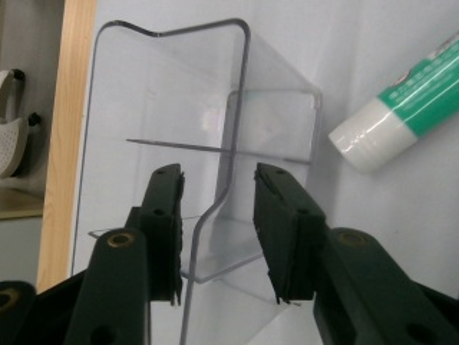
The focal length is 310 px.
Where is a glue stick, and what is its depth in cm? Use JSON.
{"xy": [445, 82], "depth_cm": 11.7}
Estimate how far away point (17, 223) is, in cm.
126.9
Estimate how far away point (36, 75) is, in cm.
165.9
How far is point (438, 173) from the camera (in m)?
0.136
